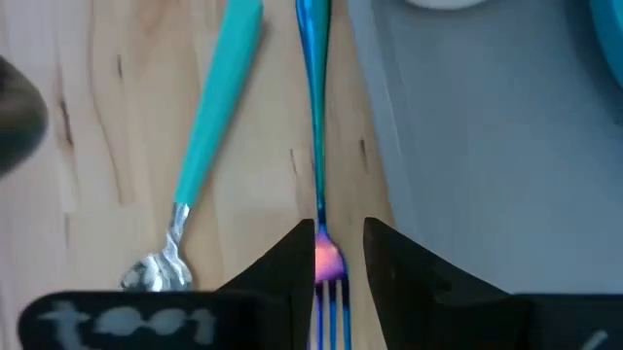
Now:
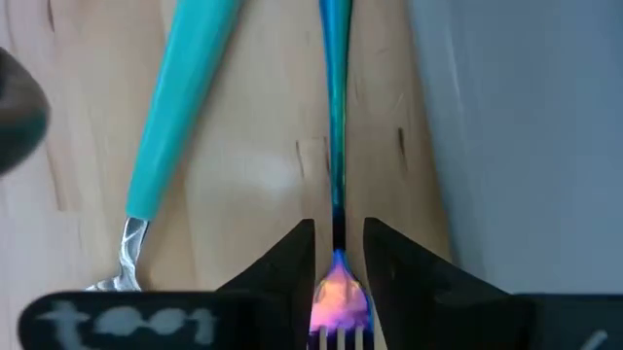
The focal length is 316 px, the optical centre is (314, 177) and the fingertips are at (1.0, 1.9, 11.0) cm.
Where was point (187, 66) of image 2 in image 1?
[219, 94]
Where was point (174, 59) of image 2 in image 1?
[210, 86]
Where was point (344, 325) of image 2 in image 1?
[327, 278]
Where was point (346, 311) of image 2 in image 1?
[327, 267]
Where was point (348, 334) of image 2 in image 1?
[331, 284]
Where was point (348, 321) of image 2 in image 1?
[330, 275]
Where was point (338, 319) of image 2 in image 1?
[322, 274]
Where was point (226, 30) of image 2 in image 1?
[246, 68]
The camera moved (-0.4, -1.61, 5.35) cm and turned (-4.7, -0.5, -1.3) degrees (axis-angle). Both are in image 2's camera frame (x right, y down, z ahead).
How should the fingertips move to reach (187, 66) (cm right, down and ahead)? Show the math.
In image 1: (219, 94)
Lens distortion: small
Corrected for the turn = (219, 94) rotated by (4.7, 0.5, 1.3) degrees = (222, 64)
Disparity in x = 222 - 187 = 35 px
Pixels from centre = 222 - 314 = -92 px
Depth = (focal length · move right - pixels from centre · move ahead) / disparity = (316 · (-0.4) - (-92) · 5.35) / 35 = (-126.4 - (-492.2)) / 35 = 365.8 / 35 = 10.5 cm
Right of the camera = (x - centre x) · depth / focal length = (187 - 314) · 10.5 / 316 = -4.2 cm
Down from the camera = (y - centre y) · depth / focal length = (66 - 177) · 10.5 / 316 = -3.7 cm
From the fingertips = (right, down, depth) - fingertips = (-4.2, -3.7, 10.5) - (1.0, 1.9, 11.0) = (-5.2, -5.6, -0.5) cm
Between the fingers? no
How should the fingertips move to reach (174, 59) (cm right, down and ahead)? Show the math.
In image 1: (210, 86)
Lens distortion: small
Corrected for the turn = (210, 86) rotated by (4.7, 0.5, 1.3) degrees = (213, 55)
Disparity in x = 213 - 174 = 39 px
Pixels from centre = 213 - 314 = -101 px
Depth = (focal length · move right - pixels from centre · move ahead) / disparity = (316 · (-0.4) - (-101) · 5.35) / 39 = (-126.4 - (-540.35)) / 39 = 413.95 / 39 = 10.6 cm
Right of the camera = (x - centre x) · depth / focal length = (174 - 314) · 10.6 / 316 = -4.7 cm
Down from the camera = (y - centre y) · depth / focal length = (59 - 177) · 10.6 / 316 = -4.0 cm
From the fingertips = (right, down, depth) - fingertips = (-4.7, -4.0, 10.6) - (1.0, 1.9, 11.0) = (-5.7, -5.9, -0.4) cm
Between the fingers? no
